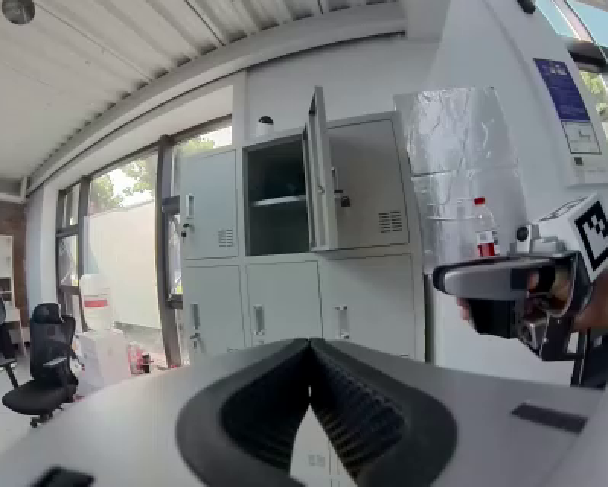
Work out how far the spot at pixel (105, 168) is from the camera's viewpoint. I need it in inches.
85.9

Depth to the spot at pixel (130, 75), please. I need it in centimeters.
132.6

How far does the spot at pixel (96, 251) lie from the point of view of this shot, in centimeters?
221.3

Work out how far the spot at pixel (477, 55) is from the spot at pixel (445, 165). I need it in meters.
0.978

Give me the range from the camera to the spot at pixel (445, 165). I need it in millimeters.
706

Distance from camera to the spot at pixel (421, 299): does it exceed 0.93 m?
No

